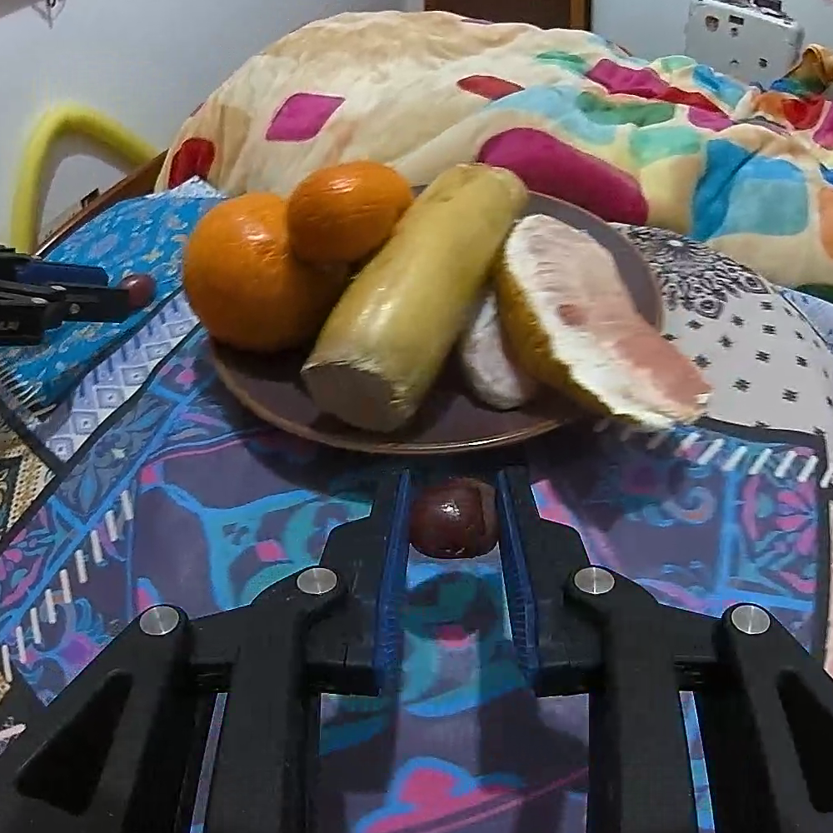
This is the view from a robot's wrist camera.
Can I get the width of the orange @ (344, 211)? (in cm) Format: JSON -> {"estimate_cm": 4.2}
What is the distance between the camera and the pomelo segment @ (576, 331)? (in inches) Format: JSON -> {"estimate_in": 6.0}
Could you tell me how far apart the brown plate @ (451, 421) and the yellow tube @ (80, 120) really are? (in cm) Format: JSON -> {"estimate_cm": 137.2}
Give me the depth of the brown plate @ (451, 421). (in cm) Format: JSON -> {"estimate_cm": 16.8}
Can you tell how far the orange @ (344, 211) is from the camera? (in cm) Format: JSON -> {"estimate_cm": 15.6}
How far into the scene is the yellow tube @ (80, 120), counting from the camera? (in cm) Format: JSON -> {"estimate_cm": 95.7}
